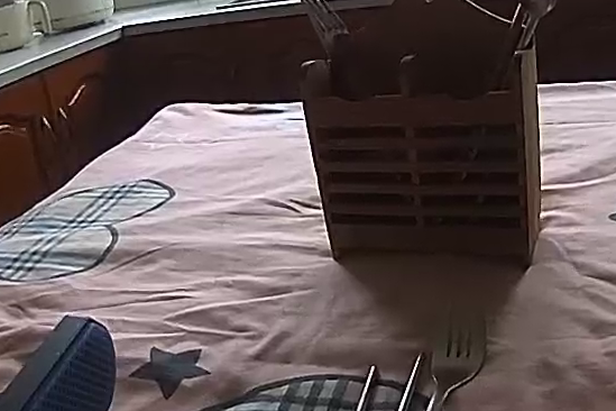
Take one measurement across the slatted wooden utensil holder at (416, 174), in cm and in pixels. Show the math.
Physical size: about 15.1 cm
Edge pixels: (321, 196), (538, 154)
Apparent size = sqrt((538 - 321)^2 + (196 - 154)^2) = 221 px
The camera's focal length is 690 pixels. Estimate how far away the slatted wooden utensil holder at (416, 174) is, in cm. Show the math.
Depth = focal length * physical size / apparent size = 690 * 15.1 / 221 = 47.1 cm
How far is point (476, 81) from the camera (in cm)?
47.1
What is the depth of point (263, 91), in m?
1.751
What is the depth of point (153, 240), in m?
0.529
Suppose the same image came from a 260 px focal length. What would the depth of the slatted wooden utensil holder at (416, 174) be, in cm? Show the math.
Depth = focal length * physical size / apparent size = 260 * 15.1 / 221 = 17.8 cm
